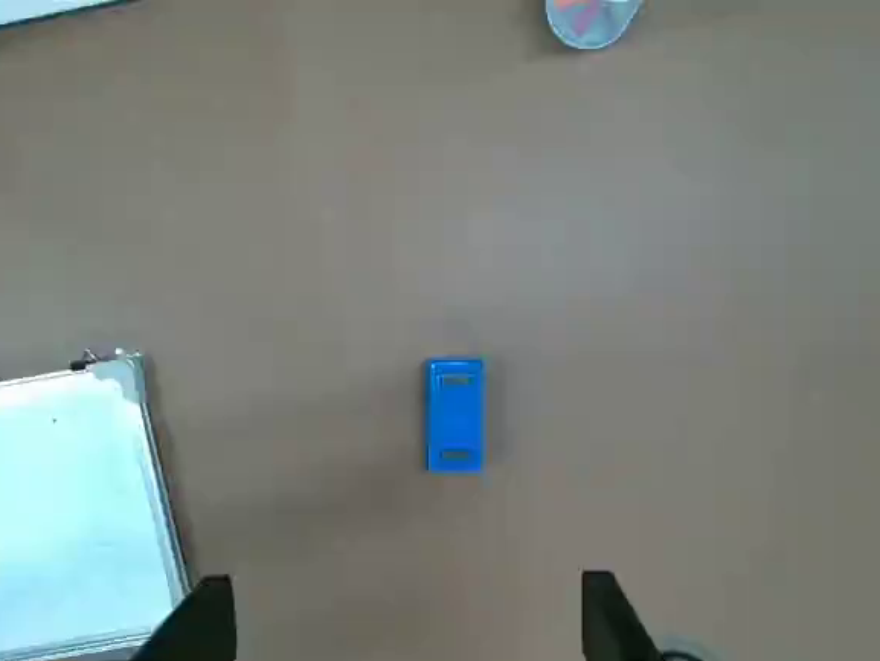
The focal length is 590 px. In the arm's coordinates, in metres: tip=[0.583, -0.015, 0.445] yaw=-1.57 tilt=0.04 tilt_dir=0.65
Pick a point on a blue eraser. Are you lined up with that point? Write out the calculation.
Blue eraser: pixel (455, 380)
Where the gripper would land: (449, 391)
Error right in the picture ≈ 0.006 m
Error up in the picture ≈ 0.010 m
Picture right, in the arm's axes = (cos(yaw), sin(yaw)) = (cos(-1.57), sin(-1.57)) = (0.001, -1.000)
Picture up, in the arm's axes = (-sin(yaw), cos(yaw)) = (1.000, 0.001)
Move = error right * picture right + error up * picture up = 0.006 * (0.001, -1.000) + 0.010 * (1.000, 0.001) = (0.010, -0.006) m
Goal = tip + move = (0.583, -0.015) + (0.010, -0.006) = (0.593, -0.021) m
Length of the move = sqrt(0.010^2 + (-0.006)^2) = 0.012 m
Lined up (within 0.02 m)? 0.012 < 0.02, so yes
